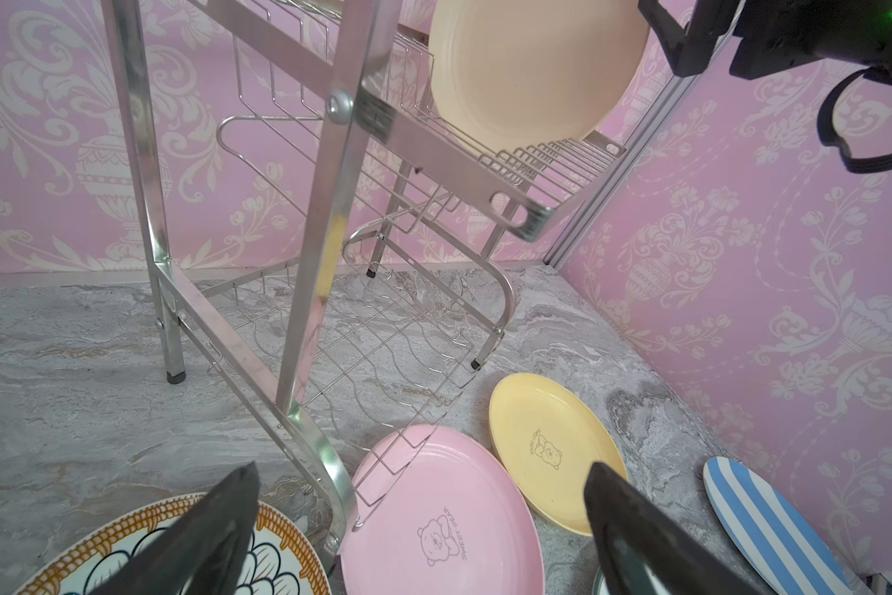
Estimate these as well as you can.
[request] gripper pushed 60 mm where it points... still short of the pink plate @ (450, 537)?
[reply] yes
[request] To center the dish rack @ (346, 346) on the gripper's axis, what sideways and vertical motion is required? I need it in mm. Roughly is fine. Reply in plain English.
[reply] Aligning the claw with the dish rack @ (346, 346) in the tool frame takes 98 mm left and 184 mm down.
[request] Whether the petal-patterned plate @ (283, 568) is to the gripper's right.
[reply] no
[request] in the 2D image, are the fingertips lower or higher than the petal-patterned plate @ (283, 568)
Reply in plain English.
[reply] In the 2D image, the fingertips appear higher than the petal-patterned plate @ (283, 568).
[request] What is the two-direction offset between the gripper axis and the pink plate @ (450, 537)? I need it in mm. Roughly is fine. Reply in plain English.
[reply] To center the pink plate @ (450, 537) on the tool axis, the gripper moves 31 mm right and 272 mm down.
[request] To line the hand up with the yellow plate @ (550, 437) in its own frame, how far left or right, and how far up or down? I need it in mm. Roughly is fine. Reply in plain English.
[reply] The gripper should go 187 mm right and 302 mm down.
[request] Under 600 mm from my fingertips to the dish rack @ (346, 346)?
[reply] yes
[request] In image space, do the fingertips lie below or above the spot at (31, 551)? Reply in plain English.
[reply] In the 2D image, the fingertips are above the spot at (31, 551).
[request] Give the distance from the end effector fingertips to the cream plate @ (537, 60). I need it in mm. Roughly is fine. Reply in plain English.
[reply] roughly 308 mm
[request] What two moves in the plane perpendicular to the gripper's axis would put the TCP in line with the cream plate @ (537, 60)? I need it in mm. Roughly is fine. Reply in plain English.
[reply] Aligning the claw with the cream plate @ (537, 60) in the end effector's frame takes 99 mm right and 121 mm up.
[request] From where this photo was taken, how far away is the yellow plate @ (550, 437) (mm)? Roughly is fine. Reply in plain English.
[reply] That's 477 mm.
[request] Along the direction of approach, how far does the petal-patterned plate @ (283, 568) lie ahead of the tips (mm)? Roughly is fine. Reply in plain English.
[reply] About 82 mm.
